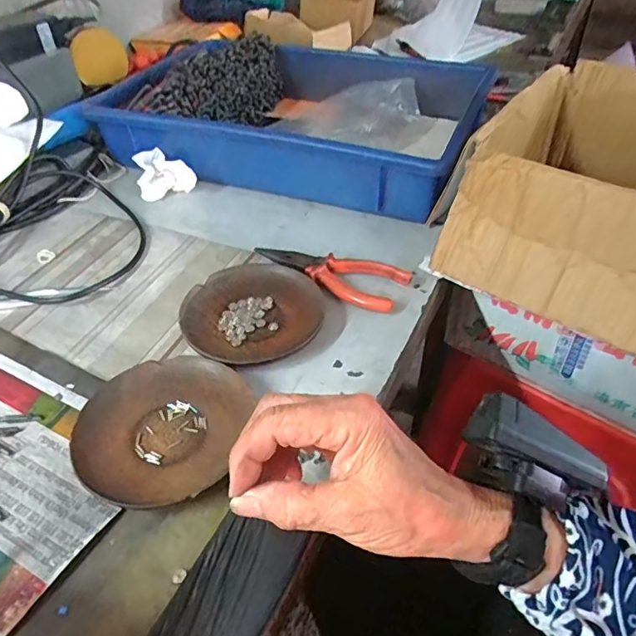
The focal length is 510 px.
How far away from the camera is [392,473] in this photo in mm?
235

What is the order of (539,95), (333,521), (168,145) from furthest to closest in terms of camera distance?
(168,145) → (539,95) → (333,521)

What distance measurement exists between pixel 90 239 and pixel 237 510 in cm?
38.4

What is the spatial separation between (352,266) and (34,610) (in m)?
0.33

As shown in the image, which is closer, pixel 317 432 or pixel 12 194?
pixel 317 432

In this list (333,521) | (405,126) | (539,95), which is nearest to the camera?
(333,521)

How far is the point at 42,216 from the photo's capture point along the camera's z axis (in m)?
0.56

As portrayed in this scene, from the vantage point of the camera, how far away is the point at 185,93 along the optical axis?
579 mm

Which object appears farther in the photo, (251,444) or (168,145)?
(168,145)

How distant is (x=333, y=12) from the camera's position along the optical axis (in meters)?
0.97

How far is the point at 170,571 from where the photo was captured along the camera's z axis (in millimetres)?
280

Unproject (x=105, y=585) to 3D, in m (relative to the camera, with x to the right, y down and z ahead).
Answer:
(-0.115, 0.145, 0.275)

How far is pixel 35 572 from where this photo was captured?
0.28 m

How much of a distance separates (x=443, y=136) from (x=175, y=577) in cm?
60.0

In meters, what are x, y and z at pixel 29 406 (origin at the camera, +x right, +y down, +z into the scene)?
(-0.207, 0.064, 0.369)

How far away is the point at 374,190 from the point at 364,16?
0.62 m

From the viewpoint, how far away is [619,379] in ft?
1.47

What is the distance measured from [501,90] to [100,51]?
1.877ft

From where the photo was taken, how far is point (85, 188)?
1.925ft

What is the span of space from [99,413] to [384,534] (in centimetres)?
21.1

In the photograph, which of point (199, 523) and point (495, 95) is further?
point (495, 95)

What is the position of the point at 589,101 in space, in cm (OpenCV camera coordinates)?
(29.6, -23.5, 56.0)

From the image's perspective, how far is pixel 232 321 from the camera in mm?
418
